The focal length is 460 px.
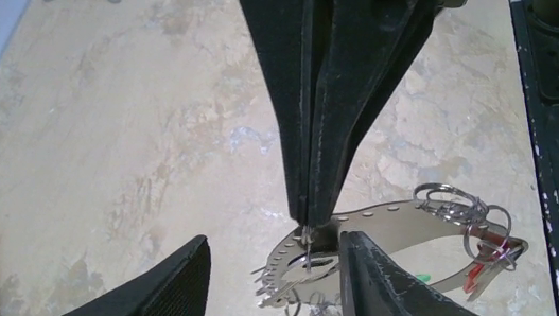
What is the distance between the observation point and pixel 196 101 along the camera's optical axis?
53.4cm

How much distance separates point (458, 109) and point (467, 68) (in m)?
0.05

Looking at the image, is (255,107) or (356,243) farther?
(255,107)

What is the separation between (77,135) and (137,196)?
14.1 cm

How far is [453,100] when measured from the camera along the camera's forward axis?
42.9 centimetres

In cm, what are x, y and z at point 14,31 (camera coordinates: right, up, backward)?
(-41.9, 20.0, -74.4)

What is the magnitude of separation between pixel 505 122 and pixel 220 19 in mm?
369

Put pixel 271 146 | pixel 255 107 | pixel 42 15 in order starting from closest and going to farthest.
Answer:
pixel 271 146 → pixel 255 107 → pixel 42 15

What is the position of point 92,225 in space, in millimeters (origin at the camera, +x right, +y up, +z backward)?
(-198, -72, -494)

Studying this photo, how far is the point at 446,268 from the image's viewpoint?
13.82 inches

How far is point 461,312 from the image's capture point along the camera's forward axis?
0.09 m

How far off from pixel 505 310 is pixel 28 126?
1.937 feet

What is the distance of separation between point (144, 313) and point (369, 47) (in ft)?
0.23

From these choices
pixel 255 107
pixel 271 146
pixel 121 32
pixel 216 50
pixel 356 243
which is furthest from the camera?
pixel 121 32

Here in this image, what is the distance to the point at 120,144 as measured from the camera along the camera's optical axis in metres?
0.54

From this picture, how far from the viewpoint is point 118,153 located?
1.751 ft

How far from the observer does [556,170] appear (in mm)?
364

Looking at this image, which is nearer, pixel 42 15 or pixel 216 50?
pixel 216 50

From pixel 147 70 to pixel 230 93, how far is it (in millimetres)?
133

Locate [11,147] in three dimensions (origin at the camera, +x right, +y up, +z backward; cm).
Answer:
(-34.3, 1.3, -60.0)

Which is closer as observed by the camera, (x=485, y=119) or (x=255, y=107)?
(x=485, y=119)

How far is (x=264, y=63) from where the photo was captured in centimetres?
11.3

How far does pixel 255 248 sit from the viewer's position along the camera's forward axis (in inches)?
16.51
